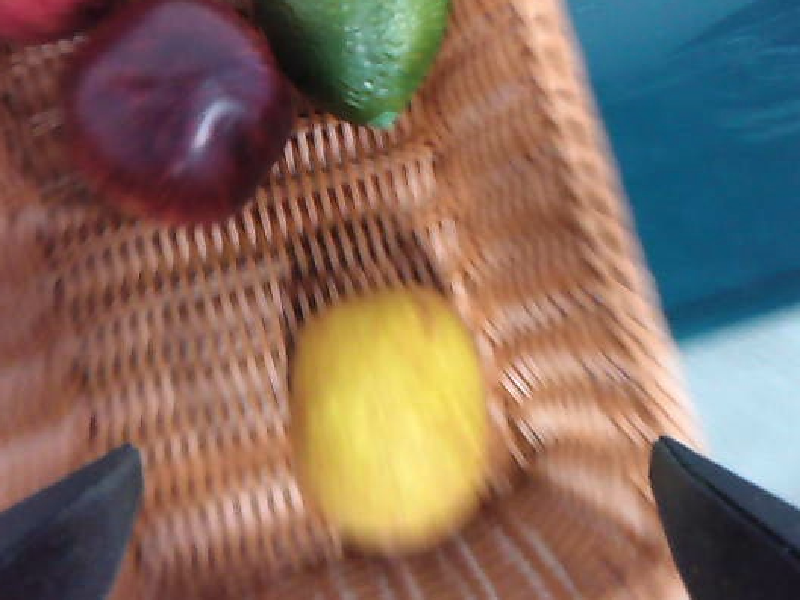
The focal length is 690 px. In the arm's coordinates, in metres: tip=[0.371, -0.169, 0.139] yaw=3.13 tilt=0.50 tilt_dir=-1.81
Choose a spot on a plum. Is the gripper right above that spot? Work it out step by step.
Plum: pixel (176, 103)
Spot straight below the gripper: (378, 436)
Error right in the image ≈ -0.050 m
Error up in the image ≈ 0.080 m
Image right, in the arm's axes = (cos(yaw), sin(yaw)) = (cos(3.13), sin(3.13)) = (-1.000, 0.012)
Image up, in the arm's axes = (-sin(yaw), cos(yaw)) = (-0.012, -1.000)
Move = error right × image right + error up × image up = -0.050 × (-1.000, 0.012) + 0.080 × (-0.012, -1.000) = (0.049, -0.081) m
New position = tip + move = (0.371, -0.169) + (0.049, -0.081) = (0.420, -0.250) m
Length of the move = √(0.049² + (-0.081)²) = 0.095 m
Lined up (within 0.02 m)? 0.095 ≥ 0.02, so no
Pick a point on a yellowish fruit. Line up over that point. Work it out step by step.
Yellowish fruit: pixel (391, 418)
Spot straight below the gripper: (378, 436)
Error right in the image ≈ 0.003 m
Error up in the image ≈ 0.004 m
Image right, in the arm's axes = (cos(yaw), sin(yaw)) = (cos(3.13), sin(3.13)) = (-1.000, 0.012)
Image up, in the arm's axes = (-sin(yaw), cos(yaw)) = (-0.012, -1.000)
Move = error right × image right + error up × image up = 0.003 × (-1.000, 0.012) + 0.004 × (-0.012, -1.000) = (-0.003, -0.004) m
New position = tip + move = (0.371, -0.169) + (-0.003, -0.004) = (0.368, -0.173) m
Length of the move = √((-0.003)² + (-0.004)²) = 0.005 m
Lined up before moving (within 0.02 m)? 0.005 < 0.02, so yes
